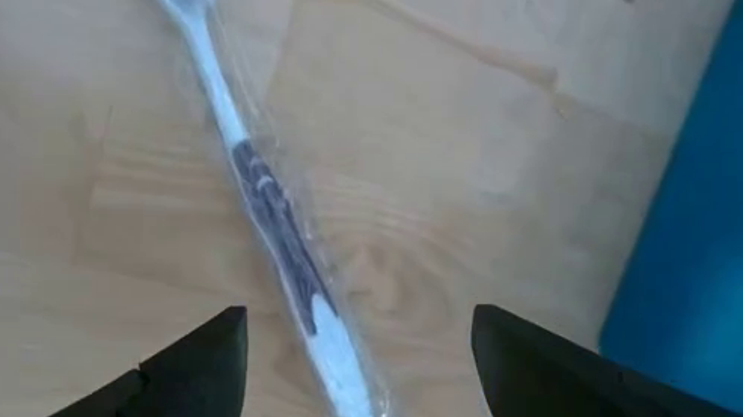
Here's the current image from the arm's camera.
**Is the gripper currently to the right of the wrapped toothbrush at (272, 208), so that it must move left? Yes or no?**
Yes

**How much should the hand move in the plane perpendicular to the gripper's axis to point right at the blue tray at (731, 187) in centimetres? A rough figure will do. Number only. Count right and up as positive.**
(+13, +2)

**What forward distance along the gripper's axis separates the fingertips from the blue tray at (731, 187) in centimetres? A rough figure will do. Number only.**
6

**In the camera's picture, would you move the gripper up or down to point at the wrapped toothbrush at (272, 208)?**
up

